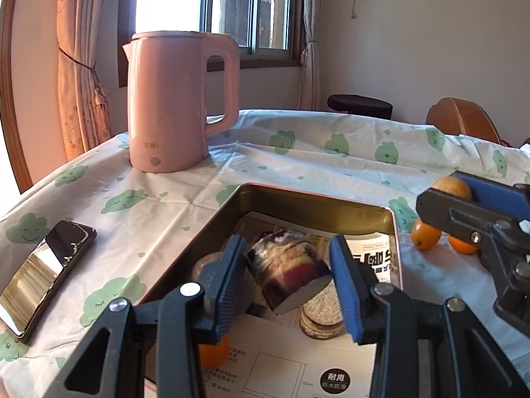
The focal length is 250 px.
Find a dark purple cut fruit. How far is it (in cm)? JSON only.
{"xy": [288, 269], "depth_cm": 10.0}
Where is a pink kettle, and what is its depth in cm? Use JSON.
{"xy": [174, 104], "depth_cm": 32.7}
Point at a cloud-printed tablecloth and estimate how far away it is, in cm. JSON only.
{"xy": [164, 202], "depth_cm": 28.1}
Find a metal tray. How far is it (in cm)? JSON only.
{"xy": [306, 200], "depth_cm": 23.7}
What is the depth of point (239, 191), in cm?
23.7
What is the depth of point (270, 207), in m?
0.254
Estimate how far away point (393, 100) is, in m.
2.287
